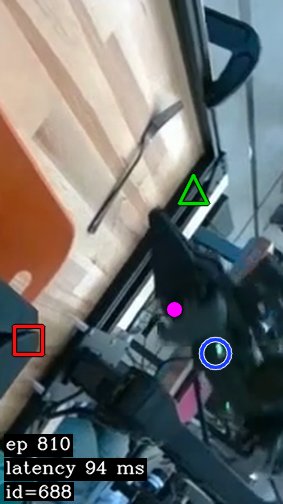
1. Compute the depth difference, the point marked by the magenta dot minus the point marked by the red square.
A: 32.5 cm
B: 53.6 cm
A: 32.5 cm
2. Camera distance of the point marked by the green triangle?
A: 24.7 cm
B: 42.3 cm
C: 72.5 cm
C: 72.5 cm
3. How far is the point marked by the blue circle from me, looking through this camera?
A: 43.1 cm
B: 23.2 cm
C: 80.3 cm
A: 43.1 cm
